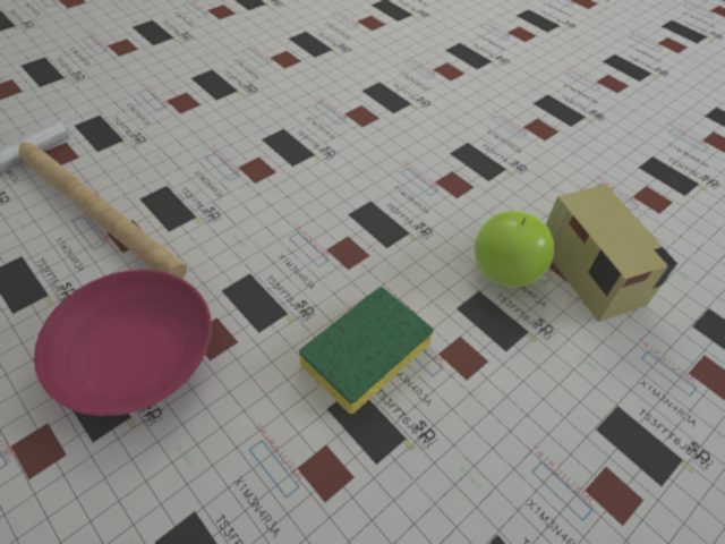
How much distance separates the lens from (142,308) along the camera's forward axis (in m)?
0.603

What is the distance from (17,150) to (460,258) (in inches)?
21.93

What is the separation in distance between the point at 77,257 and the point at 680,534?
0.651 metres

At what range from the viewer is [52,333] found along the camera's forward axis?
558mm

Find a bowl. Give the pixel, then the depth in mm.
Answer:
(122, 342), 582 mm

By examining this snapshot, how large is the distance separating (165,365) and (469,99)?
0.574m

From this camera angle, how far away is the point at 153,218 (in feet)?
2.272

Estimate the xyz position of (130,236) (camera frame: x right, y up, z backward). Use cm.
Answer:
(-25.4, 3.9, -64.1)

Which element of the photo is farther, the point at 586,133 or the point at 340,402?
the point at 586,133

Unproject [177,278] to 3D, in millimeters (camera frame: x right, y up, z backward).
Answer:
(-188, -6, -594)

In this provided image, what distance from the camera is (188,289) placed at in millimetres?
590

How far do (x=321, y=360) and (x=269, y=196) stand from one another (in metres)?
0.257

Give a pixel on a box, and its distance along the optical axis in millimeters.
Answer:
[606,252], 588 millimeters

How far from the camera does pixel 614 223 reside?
61.3 centimetres

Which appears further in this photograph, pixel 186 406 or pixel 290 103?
pixel 290 103

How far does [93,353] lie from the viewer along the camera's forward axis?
0.574 meters

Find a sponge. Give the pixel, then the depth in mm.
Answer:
(365, 348), 562 mm

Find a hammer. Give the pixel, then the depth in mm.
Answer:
(83, 196), 675 mm

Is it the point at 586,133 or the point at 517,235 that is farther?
the point at 586,133

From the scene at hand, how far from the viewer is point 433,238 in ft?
2.268

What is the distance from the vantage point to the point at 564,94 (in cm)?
88.3
